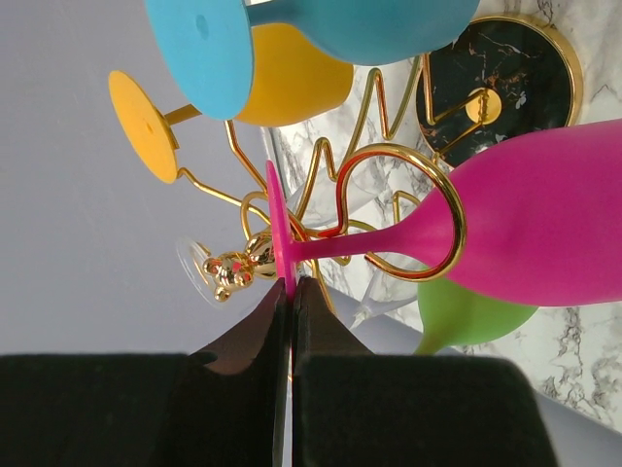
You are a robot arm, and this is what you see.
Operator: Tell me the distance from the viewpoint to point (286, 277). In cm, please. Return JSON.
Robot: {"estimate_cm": 13.0}
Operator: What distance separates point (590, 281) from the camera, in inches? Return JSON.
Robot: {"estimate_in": 5.7}
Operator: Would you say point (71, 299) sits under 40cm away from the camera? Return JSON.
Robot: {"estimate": false}
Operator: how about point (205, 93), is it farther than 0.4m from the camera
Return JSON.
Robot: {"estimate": false}
